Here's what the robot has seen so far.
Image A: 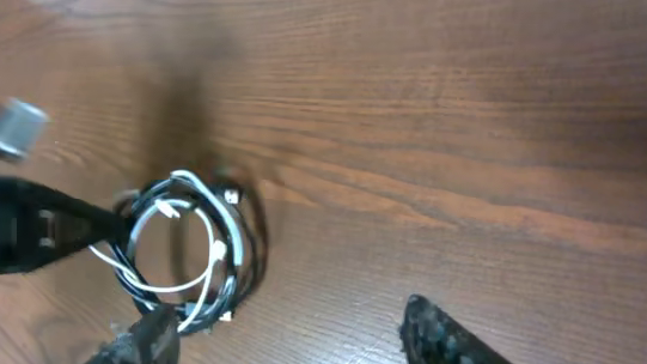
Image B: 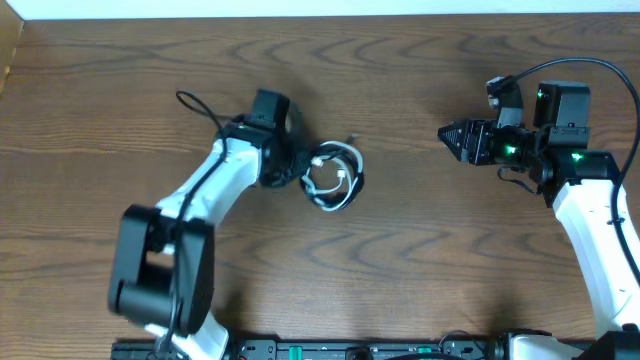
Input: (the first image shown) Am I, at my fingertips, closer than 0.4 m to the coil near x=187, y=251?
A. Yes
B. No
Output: A. Yes
